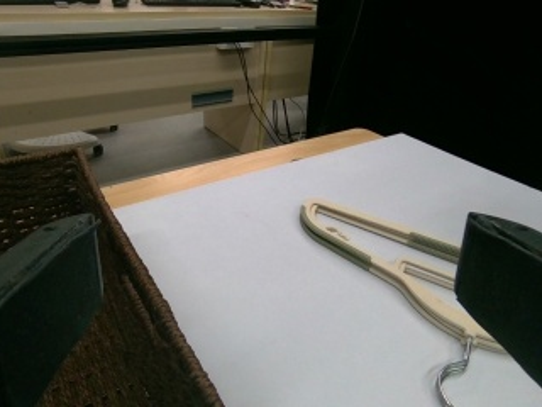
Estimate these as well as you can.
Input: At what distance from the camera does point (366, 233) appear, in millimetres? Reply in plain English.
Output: Point (366, 233) lies at roughly 473 millimetres from the camera.
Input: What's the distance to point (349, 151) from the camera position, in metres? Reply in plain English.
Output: The distance from the camera to point (349, 151) is 0.678 metres.
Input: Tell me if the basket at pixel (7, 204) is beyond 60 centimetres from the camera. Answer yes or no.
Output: No.
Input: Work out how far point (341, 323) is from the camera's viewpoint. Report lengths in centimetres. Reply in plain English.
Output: From the lens, point (341, 323) is about 34.7 centimetres away.
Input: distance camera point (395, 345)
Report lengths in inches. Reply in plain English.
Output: The z-distance from the camera to point (395, 345) is 13.1 inches.
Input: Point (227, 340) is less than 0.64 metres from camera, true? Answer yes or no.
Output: Yes.
